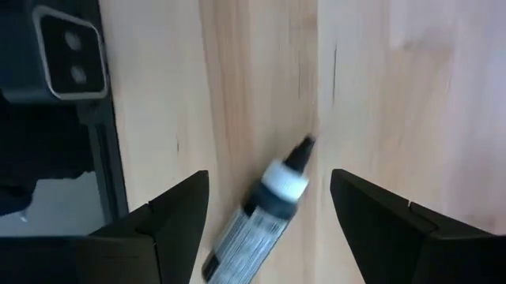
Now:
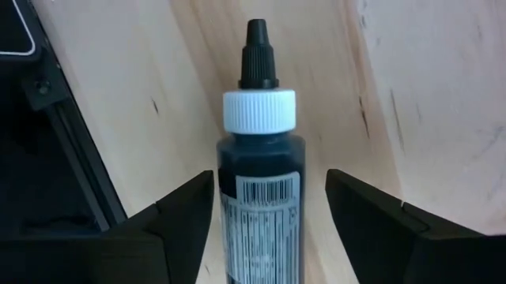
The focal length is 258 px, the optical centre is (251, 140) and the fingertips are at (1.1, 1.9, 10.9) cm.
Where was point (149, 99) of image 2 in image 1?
[177, 143]
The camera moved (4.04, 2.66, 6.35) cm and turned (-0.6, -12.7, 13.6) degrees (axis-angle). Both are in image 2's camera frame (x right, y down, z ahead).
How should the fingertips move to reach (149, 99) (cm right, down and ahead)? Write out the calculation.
In image 1: (177, 143)
Lens distortion: small
With the camera's turn undone = (177, 143) rotated by (0.6, 12.7, -13.6) degrees = (238, 150)
Disparity in x = 238 − 149 = 89 px
Pixels from centre = 238 − 251 = -13 px
Depth = (focal length × move right − pixels from centre × move ahead) / disparity = (258 × 4.04 − (-13) × 6.35) / 89 = (1042.32 − (-82.55)) / 89 = 1124.87 / 89 = 12.6 cm
Right of the camera = (x − centre x) × depth / focal length = (149 − 251) × 12.6 / 258 = -5.0 cm
Down from the camera = (y − centre y) × depth / focal length = (99 − 140) × 12.6 / 258 = -2.0 cm
From the fingertips = (right, down, depth) − fingertips = (-5.0, -2.0, 12.6) − (1.1, 1.9, 10.9) = (-6.1, -3.9, 1.7) cm
Would closing now pinch that exact spot? no
